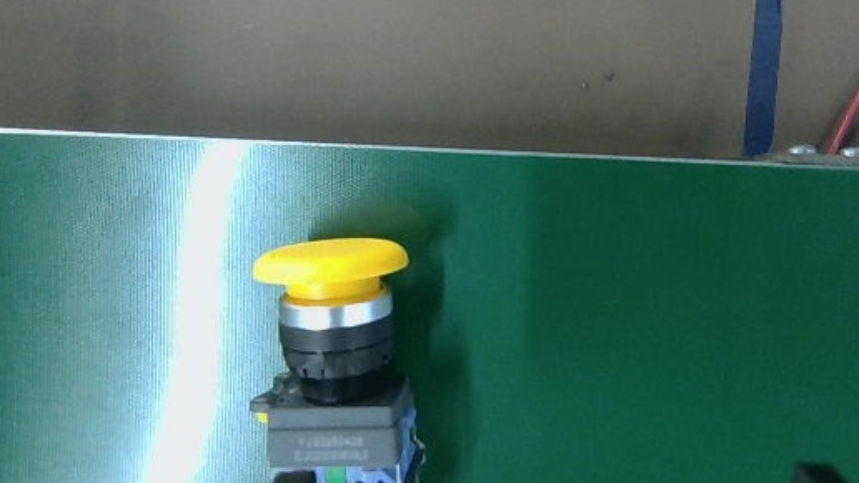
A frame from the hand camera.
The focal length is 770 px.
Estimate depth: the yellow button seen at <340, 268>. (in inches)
7.8 inches
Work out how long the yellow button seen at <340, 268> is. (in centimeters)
3.8 centimeters
